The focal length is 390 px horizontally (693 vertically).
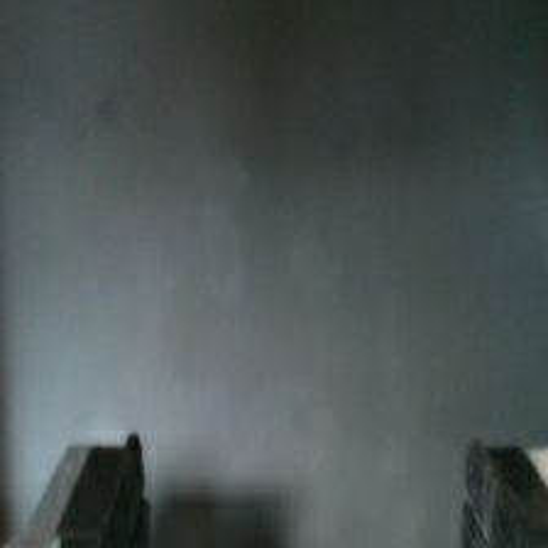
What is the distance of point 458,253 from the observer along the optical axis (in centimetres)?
13.5

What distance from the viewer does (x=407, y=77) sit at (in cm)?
12.7

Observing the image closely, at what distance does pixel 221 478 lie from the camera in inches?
5.43

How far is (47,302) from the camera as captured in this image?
0.414ft

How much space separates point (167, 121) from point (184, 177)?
0.011 m

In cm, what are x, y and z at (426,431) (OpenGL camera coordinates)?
(5.5, -3.3, -14.2)

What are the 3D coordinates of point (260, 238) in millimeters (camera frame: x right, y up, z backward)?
(-6, 6, -129)

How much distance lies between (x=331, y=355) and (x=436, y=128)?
0.056 meters

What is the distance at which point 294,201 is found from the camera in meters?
0.128

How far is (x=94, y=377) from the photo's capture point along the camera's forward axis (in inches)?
5.13

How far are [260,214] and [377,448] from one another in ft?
0.213

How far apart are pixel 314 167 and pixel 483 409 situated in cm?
8.1

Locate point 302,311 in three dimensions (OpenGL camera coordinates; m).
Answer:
(0.008, -0.008, -0.133)

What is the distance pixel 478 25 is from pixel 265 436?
0.346 feet

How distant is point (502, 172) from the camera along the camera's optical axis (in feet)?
0.436

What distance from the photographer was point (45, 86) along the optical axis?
0.119 m

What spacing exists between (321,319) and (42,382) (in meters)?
0.094

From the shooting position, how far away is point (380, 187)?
13.0 centimetres
